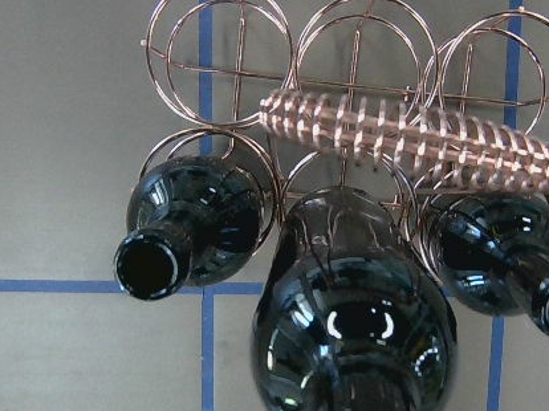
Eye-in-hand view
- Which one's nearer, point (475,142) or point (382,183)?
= point (475,142)
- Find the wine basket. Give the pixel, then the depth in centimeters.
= (427,134), 16.4 cm
